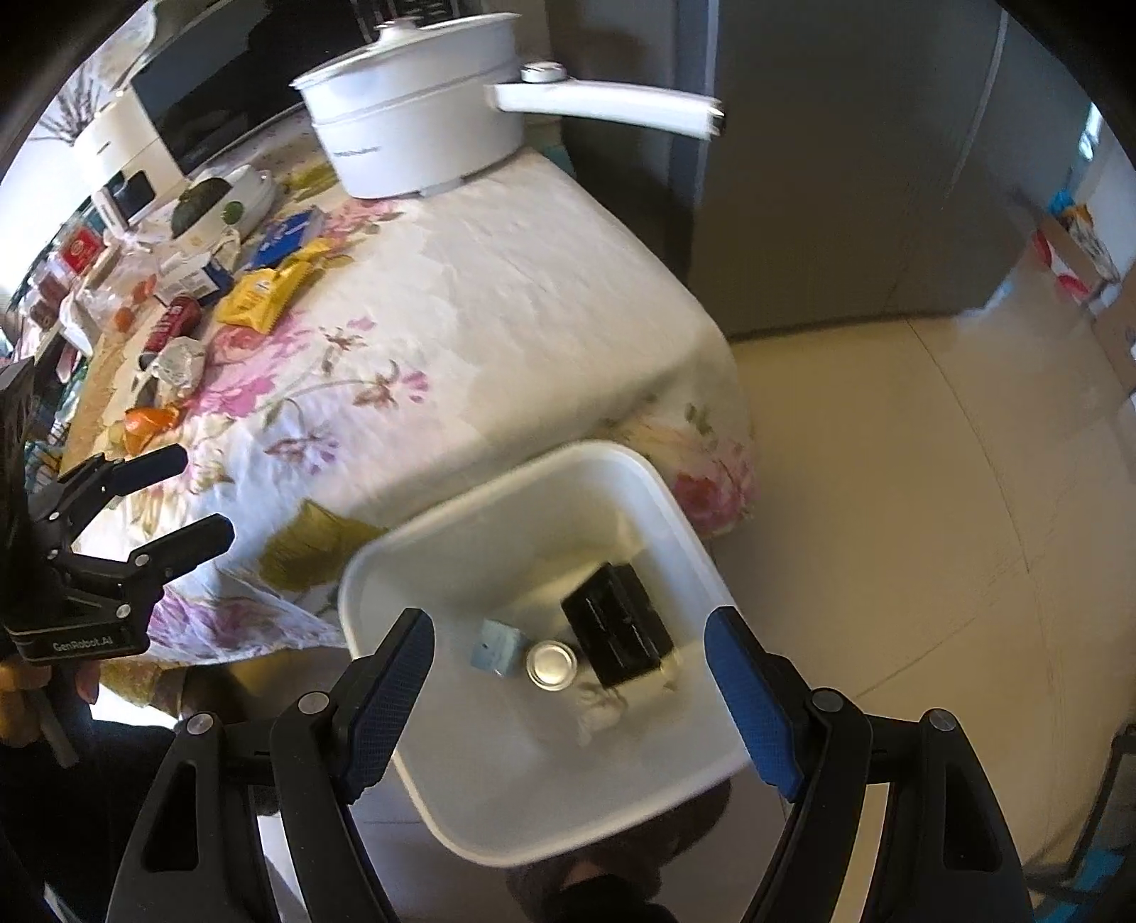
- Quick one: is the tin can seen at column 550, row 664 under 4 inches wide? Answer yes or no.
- Yes
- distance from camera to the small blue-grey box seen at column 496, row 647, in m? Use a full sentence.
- The camera is separated from the small blue-grey box seen at column 496, row 647 by 0.370 meters.
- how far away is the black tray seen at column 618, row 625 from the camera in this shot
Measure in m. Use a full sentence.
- Relative to the camera, the black tray seen at column 618, row 625 sits at a depth of 0.397 meters.
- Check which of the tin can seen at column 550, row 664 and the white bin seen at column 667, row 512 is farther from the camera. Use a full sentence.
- Of the tin can seen at column 550, row 664 and the white bin seen at column 667, row 512, the one with the larger depth is the tin can.
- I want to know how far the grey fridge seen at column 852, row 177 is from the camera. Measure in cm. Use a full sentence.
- The range from the camera to the grey fridge seen at column 852, row 177 is 31.3 centimeters.
